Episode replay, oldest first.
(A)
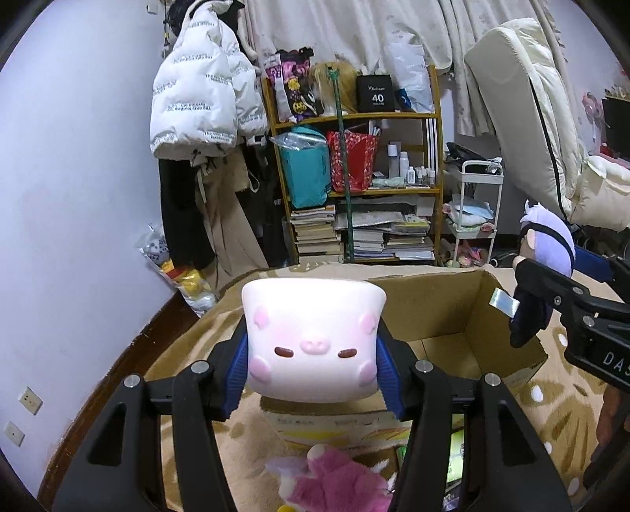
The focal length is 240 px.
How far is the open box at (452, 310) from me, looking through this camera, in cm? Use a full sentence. Looking through the camera, the open box at (452, 310) is about 26.6 cm away.
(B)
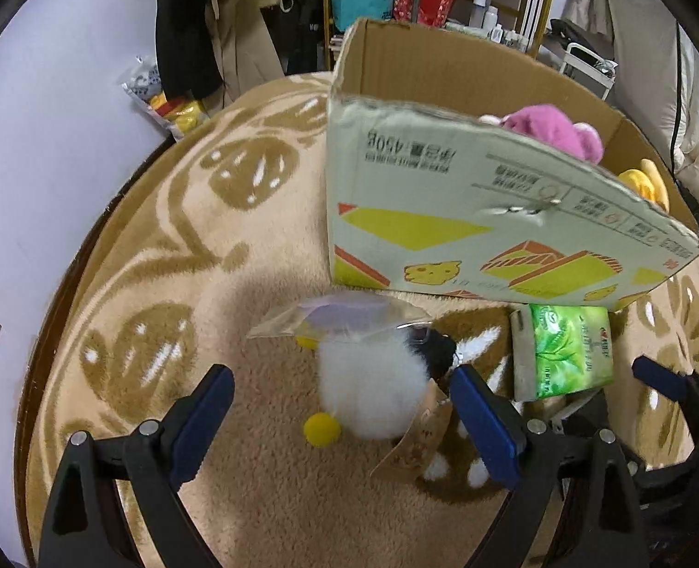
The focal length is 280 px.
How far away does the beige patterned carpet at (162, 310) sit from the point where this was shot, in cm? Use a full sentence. The distance from the camera to the beige patterned carpet at (162, 310) is 16.6 cm.
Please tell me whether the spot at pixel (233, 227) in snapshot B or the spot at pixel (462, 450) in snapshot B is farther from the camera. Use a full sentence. Of the pair the spot at pixel (233, 227) in snapshot B and the spot at pixel (462, 450) in snapshot B, the one farther out is the spot at pixel (233, 227) in snapshot B.
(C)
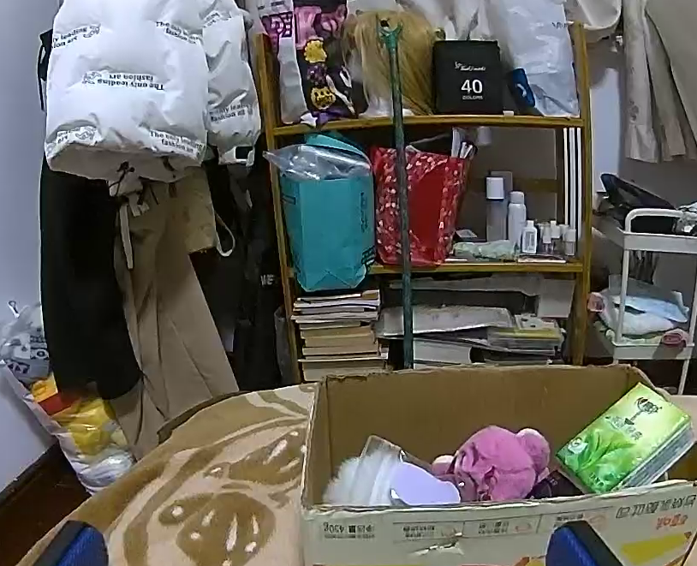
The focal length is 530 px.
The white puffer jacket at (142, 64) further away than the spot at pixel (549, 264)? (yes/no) No
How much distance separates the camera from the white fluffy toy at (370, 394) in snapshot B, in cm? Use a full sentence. The estimated depth of the white fluffy toy at (370, 394) in snapshot B from the camera is 10.8 cm.
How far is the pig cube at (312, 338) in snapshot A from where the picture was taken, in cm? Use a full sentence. Looking through the camera, the pig cube at (312, 338) in snapshot A is about 9.0 cm away.
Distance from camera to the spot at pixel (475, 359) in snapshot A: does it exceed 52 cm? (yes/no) No
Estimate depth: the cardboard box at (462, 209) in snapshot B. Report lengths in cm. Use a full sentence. The distance between the lens and the cardboard box at (462, 209) in snapshot B is 9.3 cm.
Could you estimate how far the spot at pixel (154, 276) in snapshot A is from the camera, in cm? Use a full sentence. The depth of the spot at pixel (154, 276) in snapshot A is 97.5 cm.
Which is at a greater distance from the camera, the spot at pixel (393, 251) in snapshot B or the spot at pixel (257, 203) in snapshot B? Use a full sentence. As for the spot at pixel (393, 251) in snapshot B and the spot at pixel (257, 203) in snapshot B, the farther away is the spot at pixel (257, 203) in snapshot B.
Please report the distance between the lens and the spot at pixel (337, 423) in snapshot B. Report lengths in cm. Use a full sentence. The depth of the spot at pixel (337, 423) in snapshot B is 11.1 cm.
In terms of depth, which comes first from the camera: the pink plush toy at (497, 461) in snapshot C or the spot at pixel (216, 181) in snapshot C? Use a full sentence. Of the spot at pixel (216, 181) in snapshot C and the pink plush toy at (497, 461) in snapshot C, the one nearer the lens is the pink plush toy at (497, 461) in snapshot C.
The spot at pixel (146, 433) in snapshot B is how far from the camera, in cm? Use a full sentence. Along the camera's viewing axis, the spot at pixel (146, 433) in snapshot B is 5.8 cm out.
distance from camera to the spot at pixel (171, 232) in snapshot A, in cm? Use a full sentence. The spot at pixel (171, 232) in snapshot A lies at roughly 84.2 cm from the camera.
